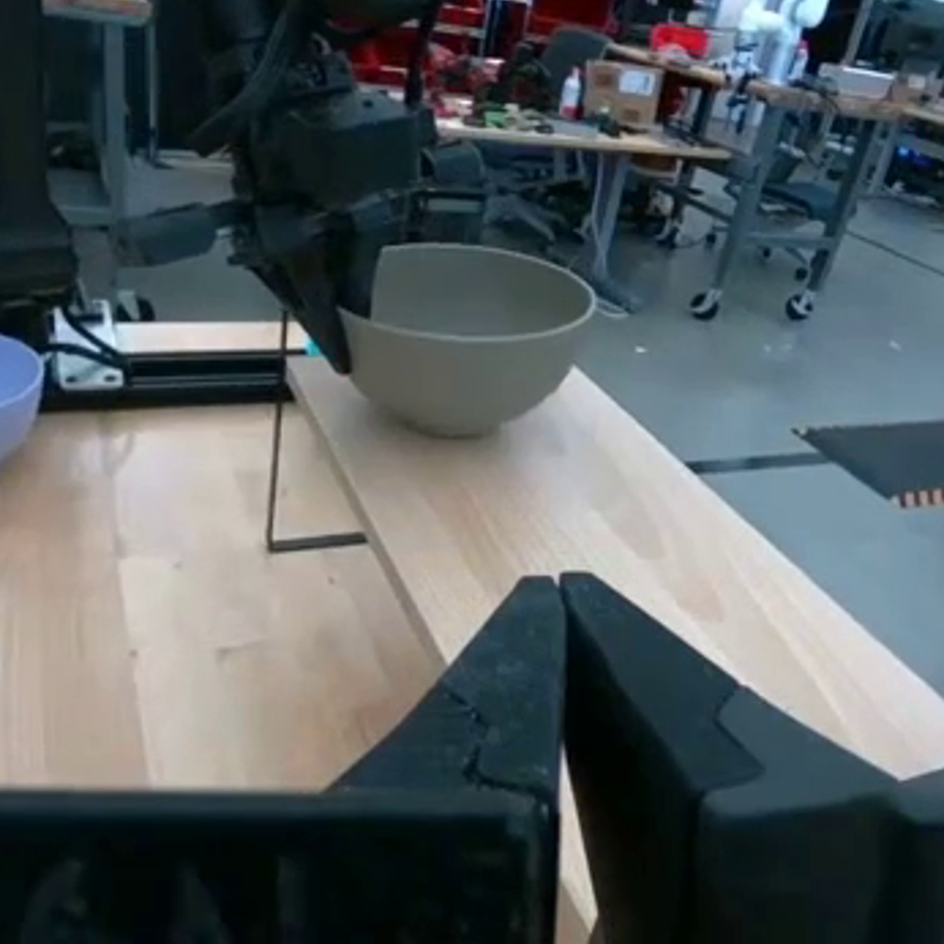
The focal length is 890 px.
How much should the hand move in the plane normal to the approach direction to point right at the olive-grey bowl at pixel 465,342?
You'd move 0.4 inches to the left and 1.5 inches down.
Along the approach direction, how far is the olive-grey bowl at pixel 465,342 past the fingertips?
12.4 inches forward.
